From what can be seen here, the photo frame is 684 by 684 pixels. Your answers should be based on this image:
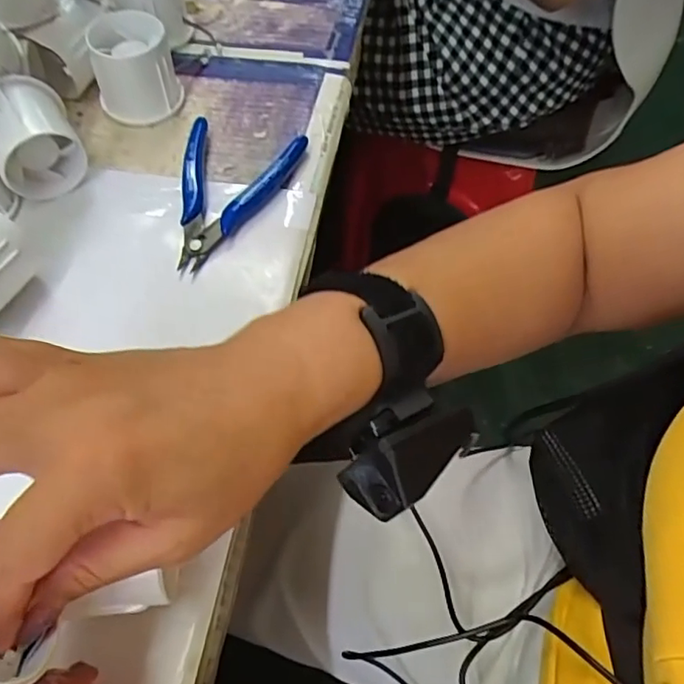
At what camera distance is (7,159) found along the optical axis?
0.336 metres

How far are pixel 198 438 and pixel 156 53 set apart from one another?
0.308 meters

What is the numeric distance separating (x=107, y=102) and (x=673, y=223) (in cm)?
36.0

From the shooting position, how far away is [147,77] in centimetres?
38.5

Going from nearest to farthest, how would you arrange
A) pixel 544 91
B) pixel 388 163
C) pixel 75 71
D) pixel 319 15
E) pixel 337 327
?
pixel 337 327 → pixel 75 71 → pixel 319 15 → pixel 544 91 → pixel 388 163

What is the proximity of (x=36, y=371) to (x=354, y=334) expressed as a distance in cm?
11.1

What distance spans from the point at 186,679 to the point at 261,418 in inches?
5.07

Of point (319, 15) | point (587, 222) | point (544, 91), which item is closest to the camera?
point (587, 222)

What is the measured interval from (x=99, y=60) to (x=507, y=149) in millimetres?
545

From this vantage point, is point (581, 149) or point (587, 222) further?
point (581, 149)

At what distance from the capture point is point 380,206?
0.883m

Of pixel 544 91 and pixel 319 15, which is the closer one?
pixel 319 15

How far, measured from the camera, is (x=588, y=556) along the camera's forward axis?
1.094ft

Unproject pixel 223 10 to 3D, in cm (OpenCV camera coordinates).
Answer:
(-9.4, -26.1, 46.0)

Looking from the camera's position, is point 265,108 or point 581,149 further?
point 581,149

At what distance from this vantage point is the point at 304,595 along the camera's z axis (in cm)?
42.2

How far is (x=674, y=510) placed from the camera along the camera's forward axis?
0.206m

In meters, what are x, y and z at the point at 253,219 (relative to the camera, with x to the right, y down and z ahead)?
(-0.054, -0.074, 0.351)

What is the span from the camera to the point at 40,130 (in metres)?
0.335

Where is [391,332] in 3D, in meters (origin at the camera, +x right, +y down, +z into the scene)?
(0.019, -0.004, 0.227)

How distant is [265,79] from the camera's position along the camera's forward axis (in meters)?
0.429

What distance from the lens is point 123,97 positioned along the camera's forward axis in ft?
1.300

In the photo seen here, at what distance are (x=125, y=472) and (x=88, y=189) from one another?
26.5 cm
